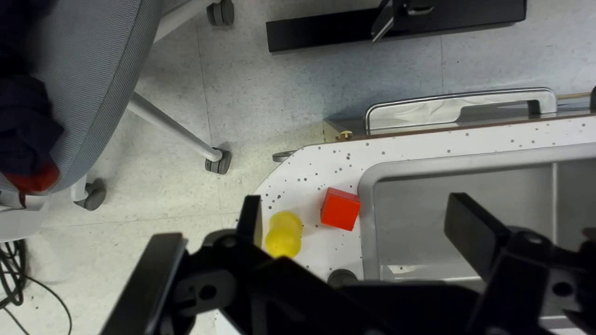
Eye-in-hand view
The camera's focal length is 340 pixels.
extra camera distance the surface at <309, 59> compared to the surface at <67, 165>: 15 inches.
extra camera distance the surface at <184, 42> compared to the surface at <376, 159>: 22 inches.
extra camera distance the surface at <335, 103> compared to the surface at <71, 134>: 16 inches.
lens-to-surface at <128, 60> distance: 18 inches.
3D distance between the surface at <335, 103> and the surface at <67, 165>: 24 inches.
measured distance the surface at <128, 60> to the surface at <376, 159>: 14 inches.
